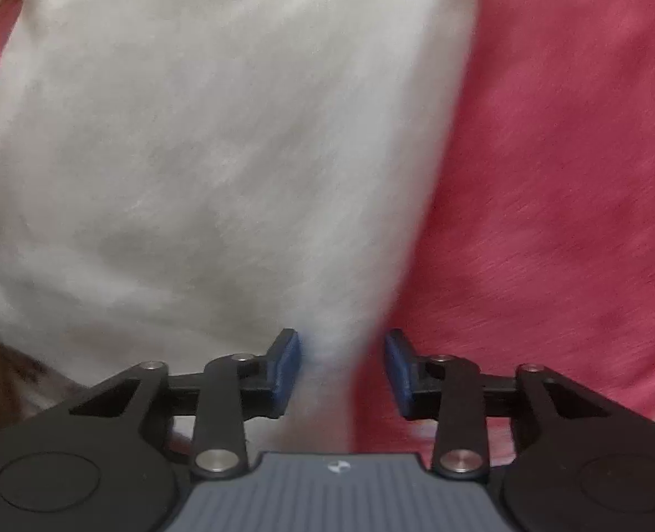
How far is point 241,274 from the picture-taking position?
16.1 centimetres

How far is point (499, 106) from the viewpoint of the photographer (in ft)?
0.484

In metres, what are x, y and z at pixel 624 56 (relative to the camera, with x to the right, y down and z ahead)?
(0.134, -0.094, 0.133)

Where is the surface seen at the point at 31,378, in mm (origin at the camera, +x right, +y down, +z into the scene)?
(-203, 79, 223)

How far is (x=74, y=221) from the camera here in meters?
0.203

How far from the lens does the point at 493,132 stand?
149 millimetres

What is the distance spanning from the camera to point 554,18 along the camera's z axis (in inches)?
5.51

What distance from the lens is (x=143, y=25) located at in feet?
0.650

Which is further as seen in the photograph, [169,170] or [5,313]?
[5,313]

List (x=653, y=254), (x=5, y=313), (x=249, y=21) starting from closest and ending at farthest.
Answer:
(x=653, y=254), (x=249, y=21), (x=5, y=313)

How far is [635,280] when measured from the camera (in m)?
0.135

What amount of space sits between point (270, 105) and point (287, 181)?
0.032 metres

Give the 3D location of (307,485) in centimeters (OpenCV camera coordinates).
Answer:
(-0.3, 3.2, 5.5)

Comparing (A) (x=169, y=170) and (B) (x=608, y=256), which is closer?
(B) (x=608, y=256)

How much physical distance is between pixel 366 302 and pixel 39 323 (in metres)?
0.210

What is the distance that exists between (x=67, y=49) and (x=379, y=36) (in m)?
0.230

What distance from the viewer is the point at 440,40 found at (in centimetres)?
14.0

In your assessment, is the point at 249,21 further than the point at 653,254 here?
Yes

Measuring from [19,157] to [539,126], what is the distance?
1.050 ft

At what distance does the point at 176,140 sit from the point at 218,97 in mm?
29

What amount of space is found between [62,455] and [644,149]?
21.1cm

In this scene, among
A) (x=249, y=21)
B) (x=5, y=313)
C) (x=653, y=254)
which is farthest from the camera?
(x=5, y=313)

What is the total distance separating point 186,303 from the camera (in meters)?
0.169
